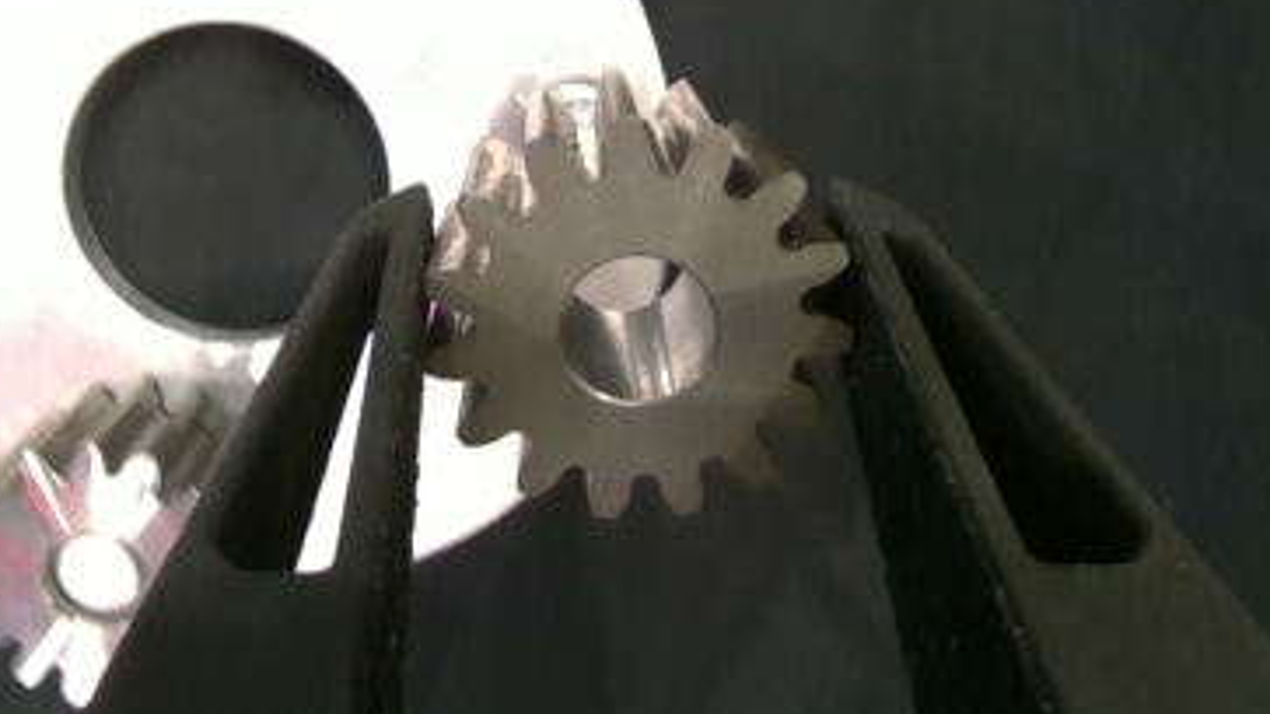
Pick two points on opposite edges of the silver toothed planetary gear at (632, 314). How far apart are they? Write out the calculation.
Real span ≈ 3.7 cm
Edge pixels: (567, 475), (712, 119)
Span in the image = √((712 − 567)² + (475 − 119)²) = 384 px
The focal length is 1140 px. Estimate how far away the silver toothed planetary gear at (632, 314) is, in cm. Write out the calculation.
Depth = focal length × real span / span in the image = 1140 × 3.7 / 384 = 11.0 cm
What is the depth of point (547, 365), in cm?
10.7
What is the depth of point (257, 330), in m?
0.18
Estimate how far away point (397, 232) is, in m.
0.11
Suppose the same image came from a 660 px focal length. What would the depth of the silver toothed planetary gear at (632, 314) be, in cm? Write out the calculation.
Depth = focal length × real span / span in the image = 660 × 3.7 / 384 = 6.4 cm
